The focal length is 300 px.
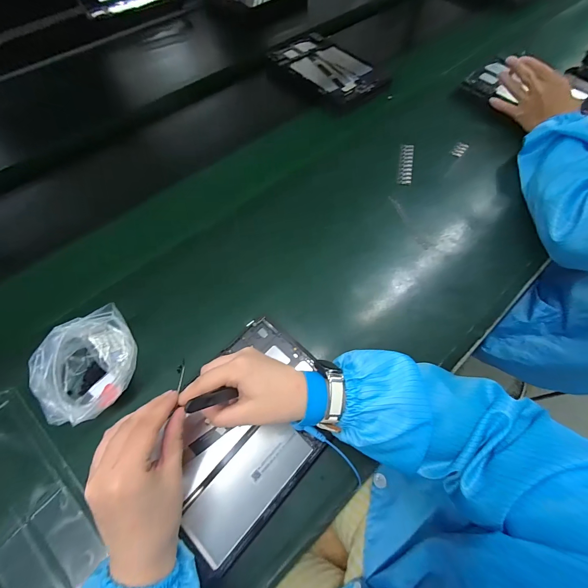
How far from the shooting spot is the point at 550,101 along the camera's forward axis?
51.0cm

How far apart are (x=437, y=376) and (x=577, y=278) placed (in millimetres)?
366

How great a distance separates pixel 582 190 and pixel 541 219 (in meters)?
0.054

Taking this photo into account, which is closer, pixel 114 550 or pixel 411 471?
pixel 114 550

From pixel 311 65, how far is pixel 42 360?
0.704m

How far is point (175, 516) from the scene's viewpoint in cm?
23.4

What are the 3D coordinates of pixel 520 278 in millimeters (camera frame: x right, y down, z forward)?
(322, -23, 421)

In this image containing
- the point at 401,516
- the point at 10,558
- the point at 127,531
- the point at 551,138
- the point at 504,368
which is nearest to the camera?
the point at 127,531

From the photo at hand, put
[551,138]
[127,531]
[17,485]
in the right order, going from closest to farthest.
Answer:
[127,531] < [17,485] < [551,138]

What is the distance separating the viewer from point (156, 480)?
0.737 feet

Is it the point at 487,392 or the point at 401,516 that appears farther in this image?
the point at 401,516

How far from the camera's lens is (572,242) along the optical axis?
1.304 feet

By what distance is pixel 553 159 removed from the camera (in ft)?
1.471

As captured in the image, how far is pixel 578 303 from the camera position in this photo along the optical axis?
0.487m

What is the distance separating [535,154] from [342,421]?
1.771 ft

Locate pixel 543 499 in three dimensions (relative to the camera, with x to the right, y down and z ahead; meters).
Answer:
(0.183, 0.151, 0.217)

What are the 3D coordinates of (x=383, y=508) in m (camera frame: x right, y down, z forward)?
(0.128, 0.306, 0.422)

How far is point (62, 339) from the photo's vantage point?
0.313 metres

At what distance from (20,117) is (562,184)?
43.53 inches

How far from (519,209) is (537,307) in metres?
0.188

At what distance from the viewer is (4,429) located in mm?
337

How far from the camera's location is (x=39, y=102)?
712 millimetres

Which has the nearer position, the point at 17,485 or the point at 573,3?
the point at 17,485
